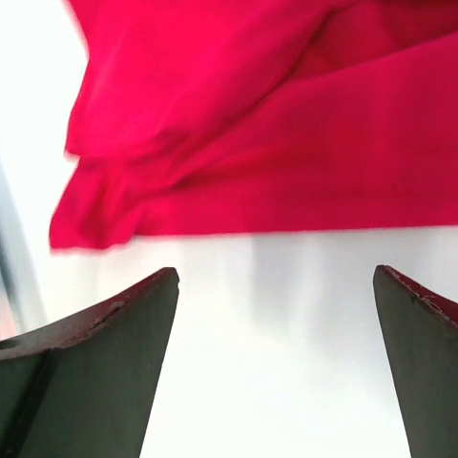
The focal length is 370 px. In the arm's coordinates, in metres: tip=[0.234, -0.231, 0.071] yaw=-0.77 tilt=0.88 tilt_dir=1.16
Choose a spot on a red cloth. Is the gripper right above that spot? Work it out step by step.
Red cloth: at (228, 116)
Spot straight below the gripper: (319, 255)
Error right in the image ~ -0.041 m
Error up in the image ~ 0.074 m
Image right, in the arm's axes = (cos(yaw), sin(yaw)) = (cos(-0.77), sin(-0.77)) = (0.718, -0.696)
Image up, in the arm's axes = (-sin(yaw), cos(yaw)) = (0.696, 0.718)
Move = error right * image right + error up * image up = -0.041 * (0.718, -0.696) + 0.074 * (0.696, 0.718) = (0.022, 0.082) m
Goal = tip + move = (0.234, -0.231) + (0.022, 0.082) = (0.256, -0.149) m
Length of the move = sqrt(0.022**2 + 0.082**2) = 0.085 m
Lined up (within 0.02 m)? 0.085 >= 0.02, so no
